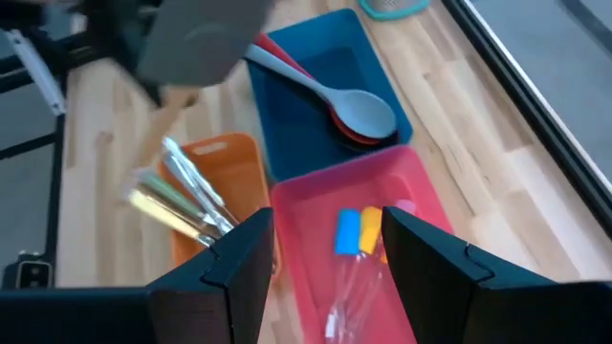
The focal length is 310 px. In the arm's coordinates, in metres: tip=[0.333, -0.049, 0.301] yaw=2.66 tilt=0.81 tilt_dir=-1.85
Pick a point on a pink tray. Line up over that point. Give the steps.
Pink tray: at (421, 202)
Where the gripper would land: (365, 287)
Gap right in the picture ≈ 0.079 m
Gap up in the picture ≈ 0.101 m
Picture right, in the arm's axes = (cos(yaw), sin(yaw)) = (cos(2.66), sin(2.66)) = (-0.886, 0.463)
Picture up, in the arm's axes = (-sin(yaw), cos(yaw)) = (-0.463, -0.886)
Move = gap right × picture right + gap up × picture up = 0.079 × (-0.886, 0.463) + 0.101 × (-0.463, -0.886) = (-0.117, -0.053) m
New position = tip + move = (0.333, -0.049) + (-0.117, -0.053) = (0.216, -0.102) m
Length of the move = √((-0.117)² + (-0.053)²) = 0.128 m
Already lined up (within 0.02 m)? 0.128 ≥ 0.02, so no
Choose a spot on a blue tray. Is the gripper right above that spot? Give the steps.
Blue tray: at (368, 61)
Where the gripper would land: (365, 287)
Gap right in the picture ≈ 0.032 m
Gap up in the picture ≈ 0.329 m
Picture right, in the arm's axes = (cos(yaw), sin(yaw)) = (cos(2.66), sin(2.66)) = (-0.886, 0.463)
Picture up, in the arm's axes = (-sin(yaw), cos(yaw)) = (-0.463, -0.886)
Move = gap right × picture right + gap up × picture up = 0.032 × (-0.886, 0.463) + 0.329 × (-0.463, -0.886) = (-0.181, -0.277) m
New position = tip + move = (0.333, -0.049) + (-0.181, -0.277) = (0.152, -0.326) m
Length of the move = √((-0.181)² + (-0.277)²) = 0.331 m
Lined up (within 0.02 m)? 0.331 ≥ 0.02, so no
